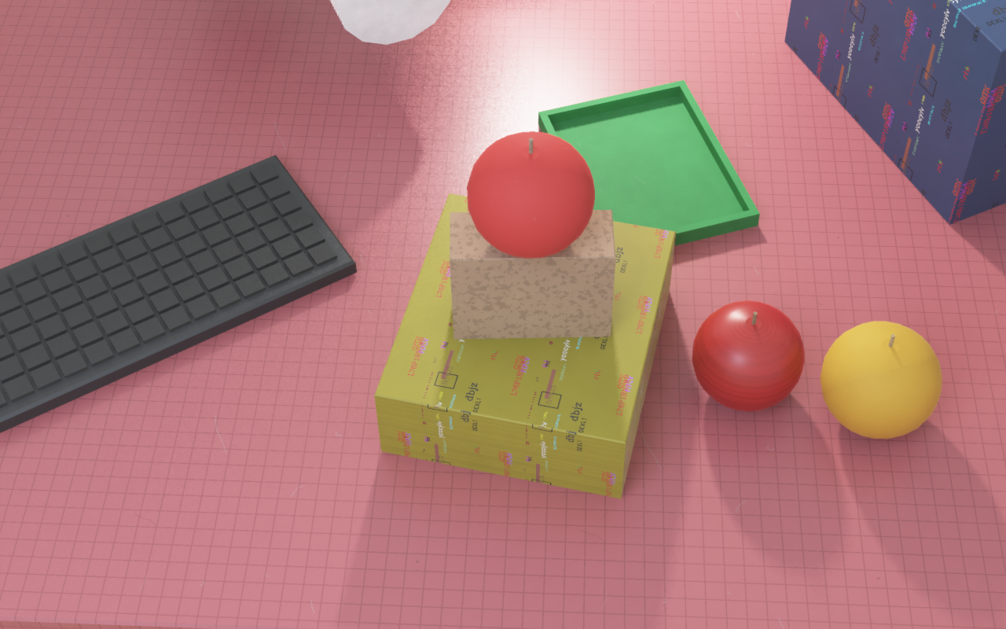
What's the camera's distance to the box at <532, 285>?
0.973 m.

Which has the lower depth value, the tray at <656, 162> or point <456, 515>?
Point <456, 515>.

Between the tray at <656, 162> and the keyboard at <158, 285>, what's the distance?
0.384 m.

What distance is the keyboard at <158, 285> from the camera at?
1.106 m.

